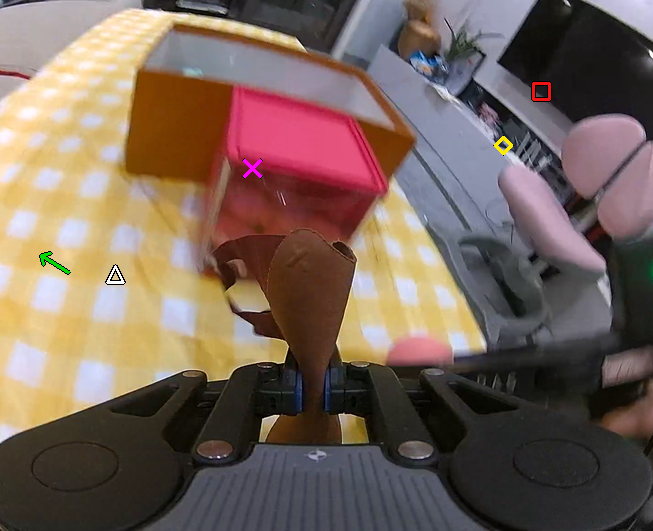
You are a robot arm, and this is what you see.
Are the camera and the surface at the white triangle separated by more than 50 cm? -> nope
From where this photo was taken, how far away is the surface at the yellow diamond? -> 151.8 cm
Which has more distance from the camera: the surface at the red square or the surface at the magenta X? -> the surface at the red square
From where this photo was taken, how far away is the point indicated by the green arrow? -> 19.8 cm
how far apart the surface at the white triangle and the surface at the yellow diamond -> 179.6 cm
